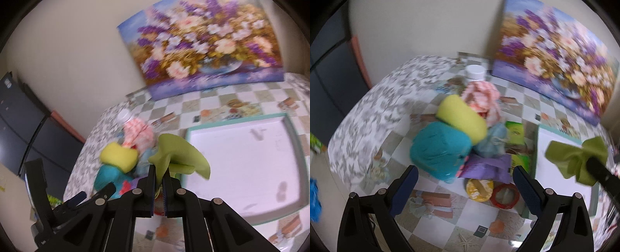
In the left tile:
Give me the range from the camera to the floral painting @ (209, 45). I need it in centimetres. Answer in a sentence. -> The camera is separated from the floral painting @ (209, 45) by 28.0 cm.
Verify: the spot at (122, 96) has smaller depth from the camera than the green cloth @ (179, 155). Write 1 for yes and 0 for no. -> 0
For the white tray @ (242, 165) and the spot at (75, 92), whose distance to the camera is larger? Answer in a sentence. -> Of the two, the white tray @ (242, 165) and the spot at (75, 92), the farther is the spot at (75, 92).
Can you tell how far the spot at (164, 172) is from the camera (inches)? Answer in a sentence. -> The spot at (164, 172) is at a depth of 4.2 in.
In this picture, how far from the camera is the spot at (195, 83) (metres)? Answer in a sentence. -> Measured from the camera, the spot at (195, 83) is 0.397 m away.
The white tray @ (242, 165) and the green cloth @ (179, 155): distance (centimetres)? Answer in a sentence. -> The 3D distance between the white tray @ (242, 165) and the green cloth @ (179, 155) comes to 18.5 cm.
